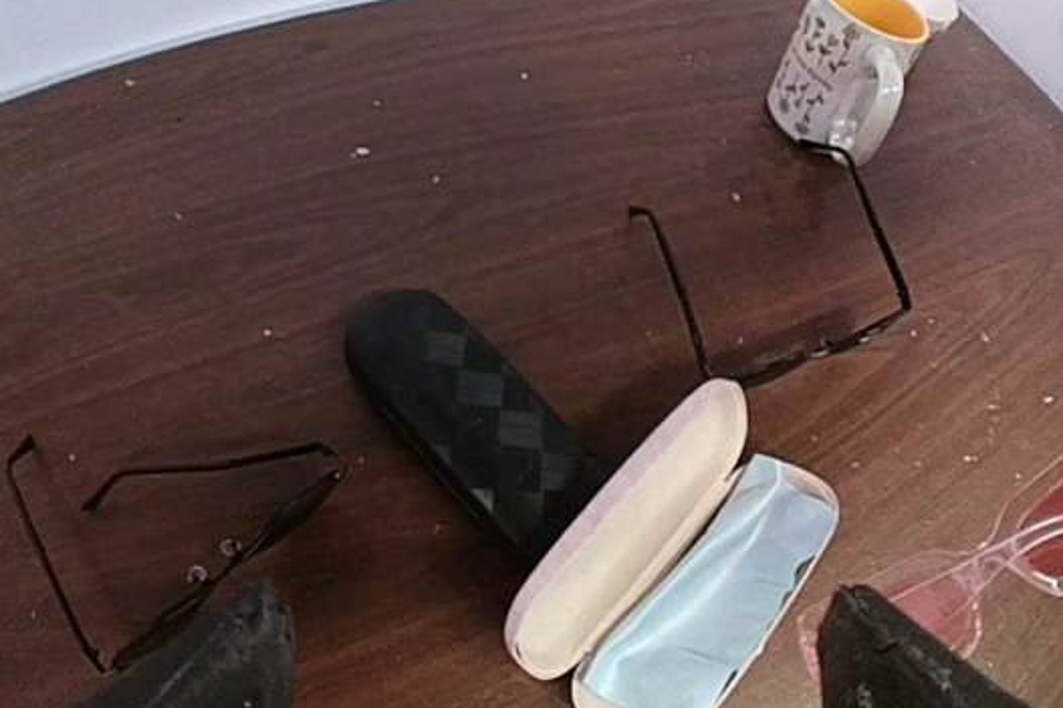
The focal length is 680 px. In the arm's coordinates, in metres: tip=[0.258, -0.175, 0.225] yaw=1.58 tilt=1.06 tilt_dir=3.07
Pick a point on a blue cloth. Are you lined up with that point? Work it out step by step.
Blue cloth: pixel (668, 662)
Where the gripper would land if lowered vertically: (488, 685)
Offset right in the picture ≈ 0.077 m
Offset up in the picture ≈ 0.009 m
Picture right, in the arm's axes = (cos(yaw), sin(yaw)) = (cos(1.58), sin(1.58)) = (-0.009, 1.000)
Picture up, in the arm's axes = (-sin(yaw), cos(yaw)) = (-1.000, -0.009)
Move = offset right · picture right + offset up · picture up = 0.077 · (-0.009, 1.000) + 0.009 · (-1.000, -0.009) = (-0.010, 0.077) m
Goal = tip + move = (0.258, -0.175) + (-0.010, 0.077) = (0.248, -0.098) m
Length of the move = √((-0.010)² + 0.077²) = 0.078 m
Lined up (within 0.02 m)? 0.078 ≥ 0.02, so no
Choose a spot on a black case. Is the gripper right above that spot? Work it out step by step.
Black case: pixel (489, 436)
Where the gripper would land if lowered vertically: (488, 685)
Offset right in the picture ≈ -0.006 m
Offset up in the picture ≈ 0.106 m
Picture right, in the arm's axes = (cos(yaw), sin(yaw)) = (cos(1.58), sin(1.58)) = (-0.009, 1.000)
Picture up, in the arm's axes = (-sin(yaw), cos(yaw)) = (-1.000, -0.009)
Move = offset right · picture right + offset up · picture up = -0.006 · (-0.009, 1.000) + 0.106 · (-1.000, -0.009) = (-0.106, -0.007) m
Goal = tip + move = (0.258, -0.175) + (-0.106, -0.007) = (0.152, -0.182) m
Length of the move = √((-0.106)² + (-0.007)²) = 0.106 m
Lined up (within 0.02 m)? 0.106 ≥ 0.02, so no
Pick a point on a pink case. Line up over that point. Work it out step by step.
Pink case: pixel (646, 517)
Where the gripper would land if lowered vertically: (488, 685)
Offset right in the picture ≈ 0.066 m
Offset up in the picture ≈ 0.074 m
Picture right, in the arm's axes = (cos(yaw), sin(yaw)) = (cos(1.58), sin(1.58)) = (-0.009, 1.000)
Picture up, in the arm's axes = (-sin(yaw), cos(yaw)) = (-1.000, -0.009)
Move = offset right · picture right + offset up · picture up = 0.066 · (-0.009, 1.000) + 0.074 · (-1.000, -0.009) = (-0.075, 0.065) m
Goal = tip + move = (0.258, -0.175) + (-0.075, 0.065) = (0.183, -0.110) m
Length of the move = √((-0.075)² + 0.065²) = 0.099 m
Lined up before moving (within 0.02 m)? 0.099 ≥ 0.02, so no
